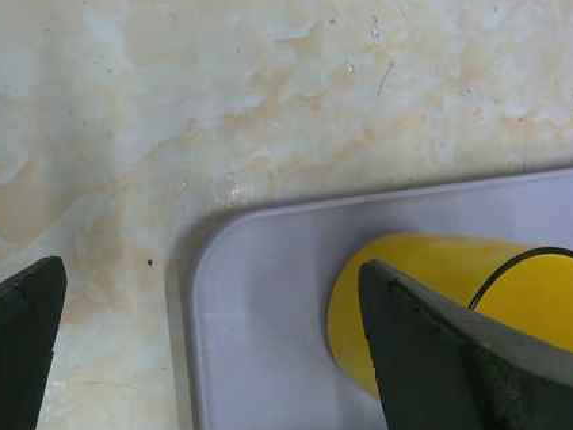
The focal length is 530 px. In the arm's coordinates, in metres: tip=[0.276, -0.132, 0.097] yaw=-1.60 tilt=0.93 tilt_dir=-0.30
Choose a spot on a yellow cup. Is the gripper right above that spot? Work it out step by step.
Yellow cup: pixel (549, 293)
Going straight down, the gripper lands at: (148, 253)
Offset right in the image ≈ 0.157 m
Offset up in the image ≈ -0.016 m
Image right, in the arm's axes = (cos(yaw), sin(yaw)) = (cos(-1.60), sin(-1.60)) = (-0.029, -1.000)
Image up, in the arm's axes = (-sin(yaw), cos(yaw)) = (1.000, -0.029)
Move = offset right · image right + offset up · image up = 0.157 · (-0.029, -1.000) + (-0.016) · (1.000, -0.029) = (-0.021, -0.157) m
Target = tip + move = (0.276, -0.132) + (-0.021, -0.157) = (0.255, -0.289) m
Distance to move = √((-0.021)² + (-0.157)²) = 0.158 m
Lined up (within 0.02 m)? 0.158 ≥ 0.02, so no
